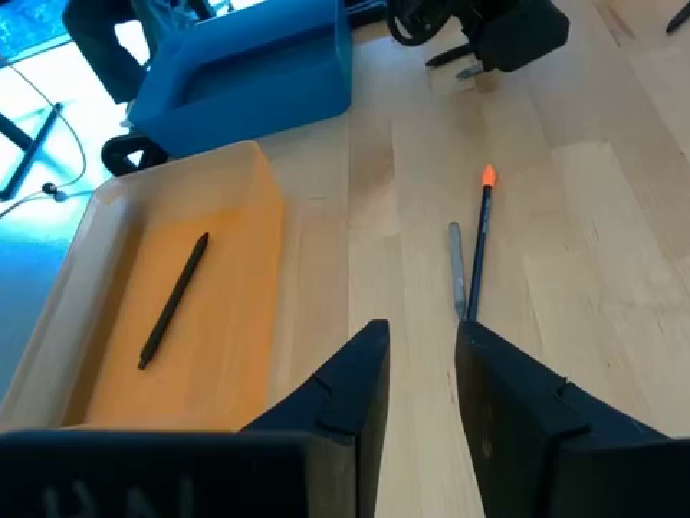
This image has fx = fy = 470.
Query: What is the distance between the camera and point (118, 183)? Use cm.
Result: The camera is 49.2cm from point (118, 183).
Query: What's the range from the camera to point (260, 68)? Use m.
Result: Point (260, 68) sits about 0.651m away.
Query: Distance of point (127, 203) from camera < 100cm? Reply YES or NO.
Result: YES
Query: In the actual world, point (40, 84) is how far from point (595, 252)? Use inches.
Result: Somewhere around 167.9in.
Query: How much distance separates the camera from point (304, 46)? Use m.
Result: Maybe 0.644m.
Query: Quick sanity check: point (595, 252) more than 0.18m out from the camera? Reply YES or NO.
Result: YES
